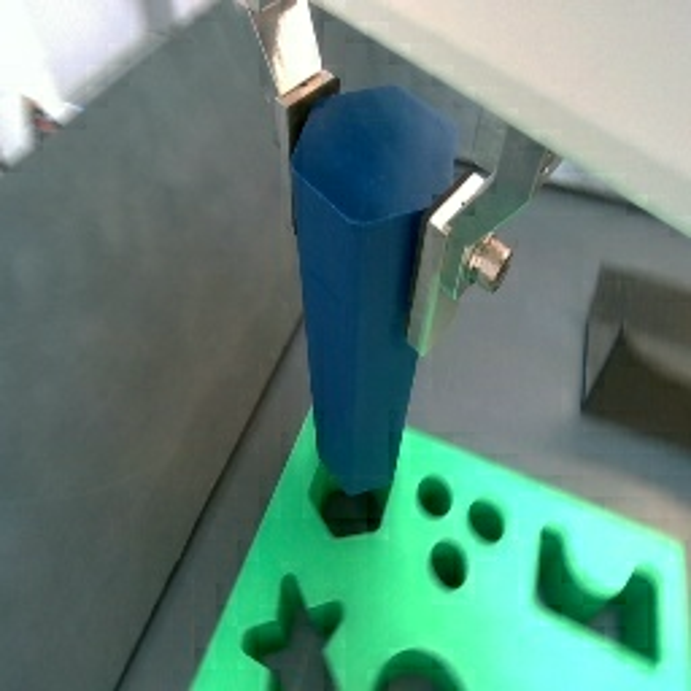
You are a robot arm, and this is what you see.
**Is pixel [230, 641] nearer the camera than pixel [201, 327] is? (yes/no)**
yes

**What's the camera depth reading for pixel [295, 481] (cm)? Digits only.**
27.3

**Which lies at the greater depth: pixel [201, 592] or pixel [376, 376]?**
pixel [201, 592]

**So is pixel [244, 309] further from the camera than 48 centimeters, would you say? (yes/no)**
no

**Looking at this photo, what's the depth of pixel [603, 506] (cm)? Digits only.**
30.5

